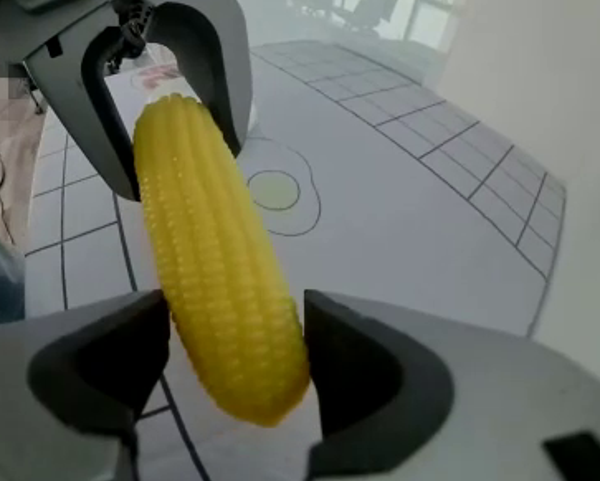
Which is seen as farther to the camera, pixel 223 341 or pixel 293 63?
pixel 293 63

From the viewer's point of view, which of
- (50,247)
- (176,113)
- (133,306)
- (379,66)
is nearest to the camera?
(133,306)

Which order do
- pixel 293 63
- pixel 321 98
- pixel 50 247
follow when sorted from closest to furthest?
pixel 50 247
pixel 321 98
pixel 293 63

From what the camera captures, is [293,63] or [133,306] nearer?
[133,306]

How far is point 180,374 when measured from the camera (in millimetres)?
128

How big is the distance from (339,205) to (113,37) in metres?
0.196

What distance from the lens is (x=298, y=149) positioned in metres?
0.244

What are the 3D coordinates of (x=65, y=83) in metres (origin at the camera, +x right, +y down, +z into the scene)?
(-0.095, -0.060, 0.058)

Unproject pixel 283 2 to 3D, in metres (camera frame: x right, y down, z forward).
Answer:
(-0.007, -0.660, 0.502)

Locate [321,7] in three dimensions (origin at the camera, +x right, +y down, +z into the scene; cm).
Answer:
(8.9, -55.1, 44.7)

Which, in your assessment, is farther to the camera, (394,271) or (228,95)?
(394,271)

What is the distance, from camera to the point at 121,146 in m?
0.092

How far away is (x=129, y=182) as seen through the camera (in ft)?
0.329

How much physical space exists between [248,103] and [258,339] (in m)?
0.114

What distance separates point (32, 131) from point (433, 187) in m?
2.184

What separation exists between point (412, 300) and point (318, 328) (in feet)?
0.393

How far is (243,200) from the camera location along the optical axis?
0.095 m

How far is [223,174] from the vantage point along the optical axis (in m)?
0.094

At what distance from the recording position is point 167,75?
0.994 feet

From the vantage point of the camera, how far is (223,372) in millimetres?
74

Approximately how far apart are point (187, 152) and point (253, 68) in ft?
1.178

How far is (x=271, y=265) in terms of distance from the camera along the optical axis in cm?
9.5

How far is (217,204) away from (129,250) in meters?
0.115
